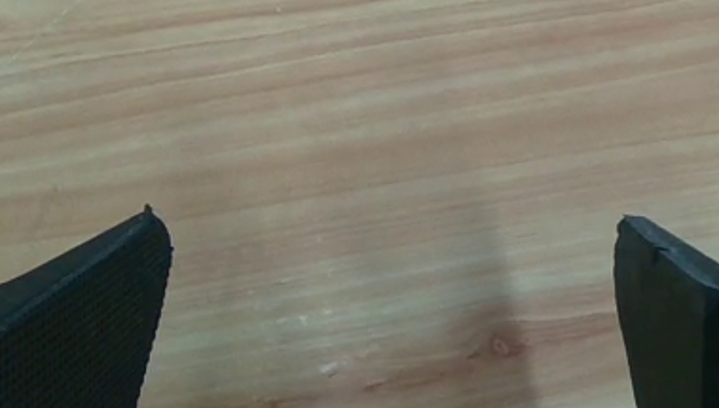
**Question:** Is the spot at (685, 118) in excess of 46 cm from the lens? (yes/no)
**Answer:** no

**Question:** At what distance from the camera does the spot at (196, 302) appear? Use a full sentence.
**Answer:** From the lens, the spot at (196, 302) is about 19.1 cm away.

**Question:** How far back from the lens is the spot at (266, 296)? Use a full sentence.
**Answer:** The camera sees the spot at (266, 296) at a depth of 19.3 cm.

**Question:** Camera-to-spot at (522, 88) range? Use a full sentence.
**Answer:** The distance between the camera and the spot at (522, 88) comes out to 22.0 cm.

